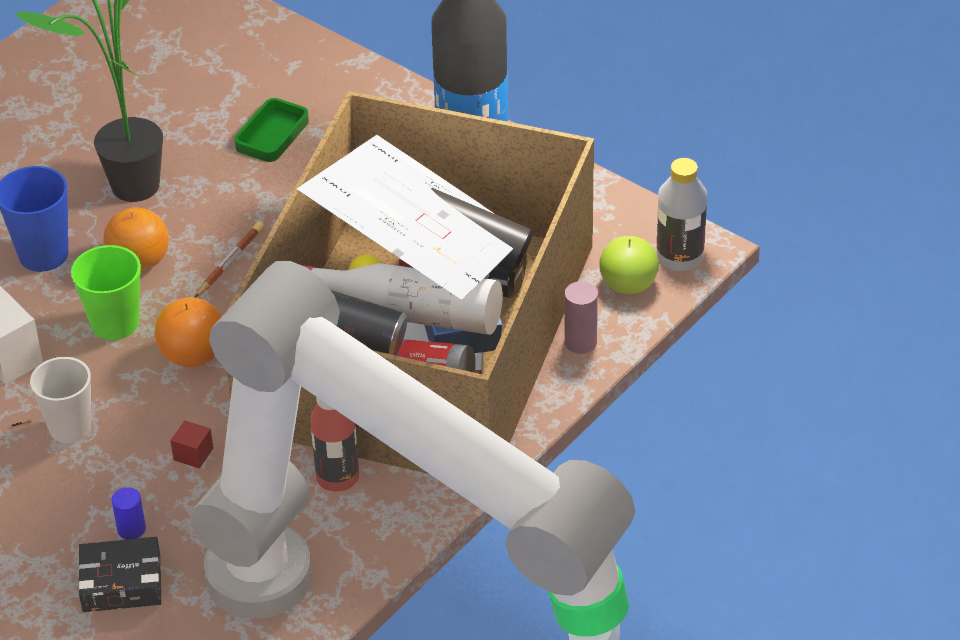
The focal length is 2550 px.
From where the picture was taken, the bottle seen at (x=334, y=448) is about 8.9ft away.
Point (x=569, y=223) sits 9.5ft from the camera.
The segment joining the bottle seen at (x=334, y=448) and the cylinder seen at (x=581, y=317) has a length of 1.1ft.
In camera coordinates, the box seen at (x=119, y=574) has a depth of 8.7ft.
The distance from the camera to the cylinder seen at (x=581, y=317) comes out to 9.4ft.
